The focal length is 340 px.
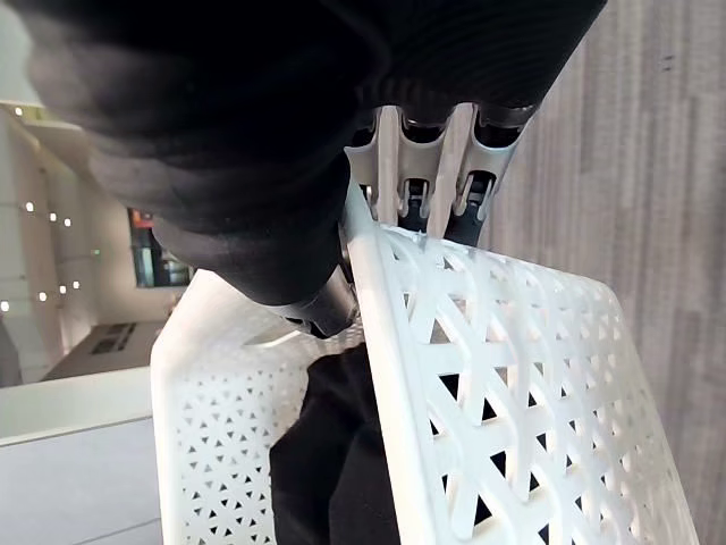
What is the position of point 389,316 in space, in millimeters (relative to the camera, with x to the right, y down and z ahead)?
(8, 7, 76)

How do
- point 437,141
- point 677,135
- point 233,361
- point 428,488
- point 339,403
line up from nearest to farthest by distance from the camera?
point 428,488, point 437,141, point 339,403, point 233,361, point 677,135

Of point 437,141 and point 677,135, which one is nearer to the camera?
point 437,141

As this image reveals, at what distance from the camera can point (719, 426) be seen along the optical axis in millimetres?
538

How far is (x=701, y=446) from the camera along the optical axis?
0.561 metres

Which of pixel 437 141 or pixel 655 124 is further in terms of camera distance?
pixel 655 124

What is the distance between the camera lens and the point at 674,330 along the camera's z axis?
591 millimetres

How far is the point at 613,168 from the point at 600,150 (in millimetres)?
48

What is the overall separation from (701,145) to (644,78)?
0.539 ft

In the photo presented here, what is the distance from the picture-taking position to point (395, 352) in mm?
73

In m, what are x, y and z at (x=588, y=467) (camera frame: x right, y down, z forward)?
(0.072, 0.056, 0.105)

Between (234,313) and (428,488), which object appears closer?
(428,488)

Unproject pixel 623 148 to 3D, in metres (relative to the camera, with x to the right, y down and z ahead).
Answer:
(0.511, -0.261, 0.644)

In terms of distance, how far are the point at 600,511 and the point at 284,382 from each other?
0.617 ft

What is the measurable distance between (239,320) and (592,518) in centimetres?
16.4

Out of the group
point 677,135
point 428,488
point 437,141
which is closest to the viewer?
point 428,488

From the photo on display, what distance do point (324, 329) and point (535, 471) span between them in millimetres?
77

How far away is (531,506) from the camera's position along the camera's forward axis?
3.27 inches

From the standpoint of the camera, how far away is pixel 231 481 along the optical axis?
0.742 feet

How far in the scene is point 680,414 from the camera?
589mm

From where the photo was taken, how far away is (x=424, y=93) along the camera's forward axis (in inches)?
2.99

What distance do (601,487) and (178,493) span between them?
0.221 m

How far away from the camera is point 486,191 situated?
0.139 meters
